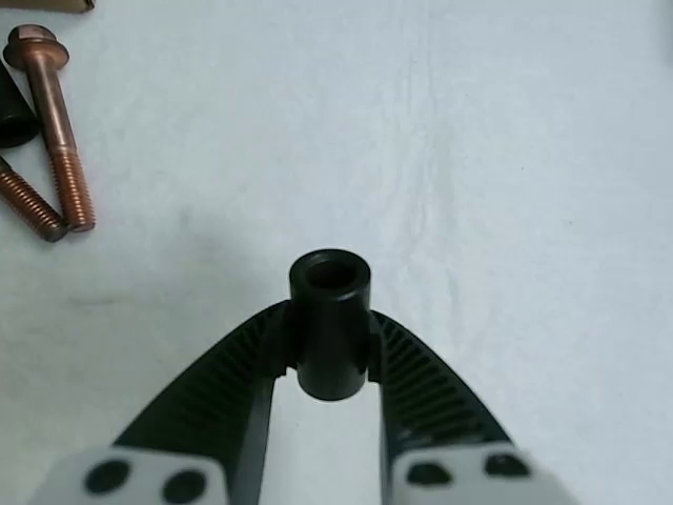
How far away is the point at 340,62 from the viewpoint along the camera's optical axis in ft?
0.641

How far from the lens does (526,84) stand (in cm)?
20.3

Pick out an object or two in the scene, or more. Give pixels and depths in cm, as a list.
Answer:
- sleeve (331, 321): 11.4 cm

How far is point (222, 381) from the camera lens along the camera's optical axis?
0.328ft

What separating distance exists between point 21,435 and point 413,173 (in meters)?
0.166

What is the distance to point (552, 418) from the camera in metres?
0.176

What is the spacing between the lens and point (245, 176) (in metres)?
0.182

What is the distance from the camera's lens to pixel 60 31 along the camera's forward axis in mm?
185

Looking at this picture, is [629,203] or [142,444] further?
[629,203]

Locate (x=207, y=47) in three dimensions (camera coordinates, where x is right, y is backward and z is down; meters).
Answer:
(-0.055, -0.190, -0.082)

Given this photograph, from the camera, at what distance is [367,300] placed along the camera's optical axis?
0.389ft

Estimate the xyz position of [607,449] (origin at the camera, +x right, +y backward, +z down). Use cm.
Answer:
(9.6, -17.5, 7.3)

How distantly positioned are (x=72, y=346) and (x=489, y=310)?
0.150m

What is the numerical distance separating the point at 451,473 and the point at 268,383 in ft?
0.159

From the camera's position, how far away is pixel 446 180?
0.624ft

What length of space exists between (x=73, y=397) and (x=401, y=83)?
169 mm

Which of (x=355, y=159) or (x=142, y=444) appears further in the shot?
(x=355, y=159)

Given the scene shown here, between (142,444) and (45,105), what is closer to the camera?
(142,444)
